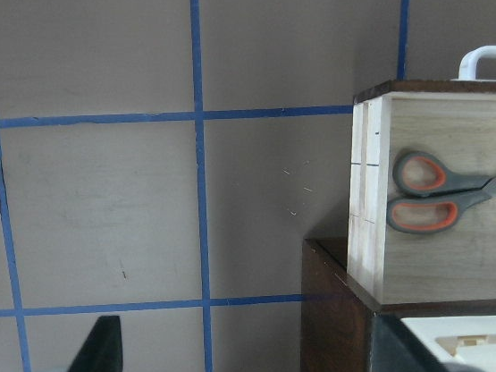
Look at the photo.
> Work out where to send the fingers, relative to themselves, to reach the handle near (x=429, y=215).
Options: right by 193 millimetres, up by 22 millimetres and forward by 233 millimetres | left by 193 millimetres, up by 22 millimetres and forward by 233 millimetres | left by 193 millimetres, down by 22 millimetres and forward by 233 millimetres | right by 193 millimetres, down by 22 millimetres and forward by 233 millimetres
right by 193 millimetres, up by 22 millimetres and forward by 233 millimetres
